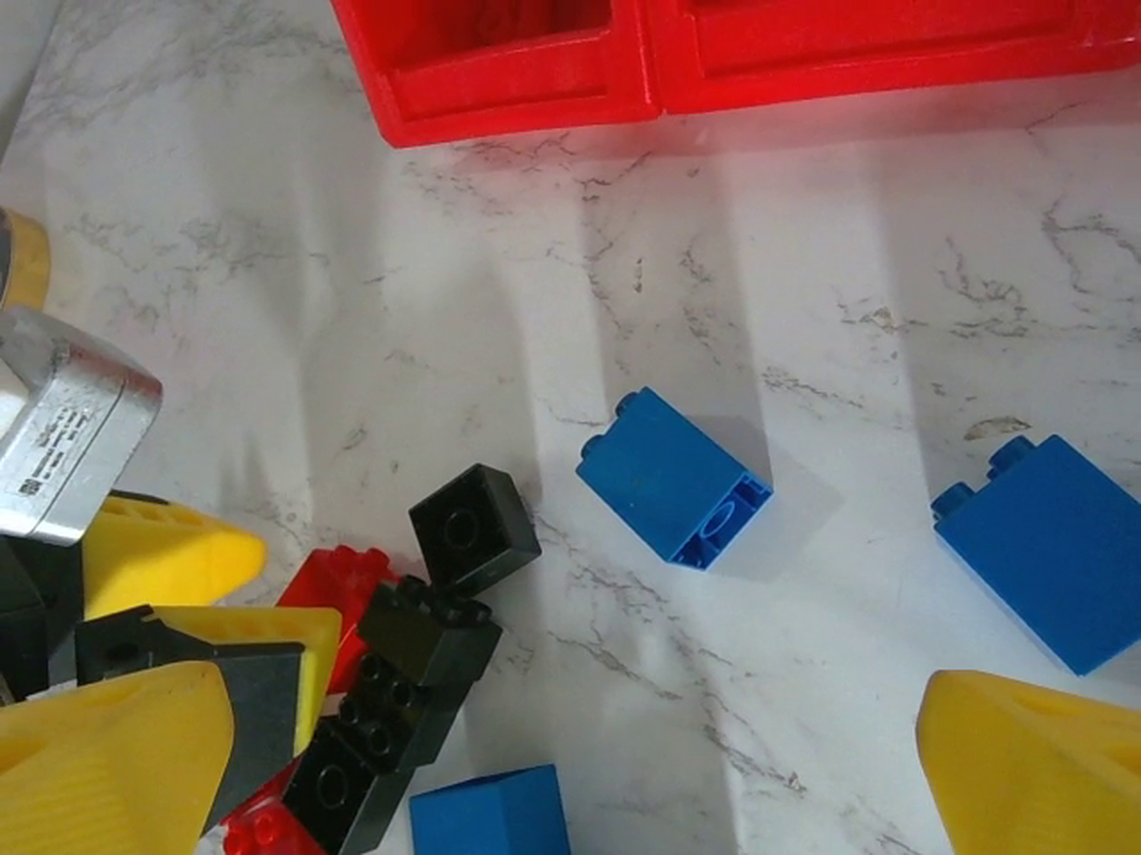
Q: Which of the containers or the blue lego is the shorter distance from the camera?
1. the blue lego 2. the containers
A: 1
Q: How long is the blue lego physically (meters)? A rough figure will do.
A: 0.05 metres
Q: What's the blue lego's width?
1. 0.12 metres 2. 0.03 metres 3. 0.06 metres
A: 2
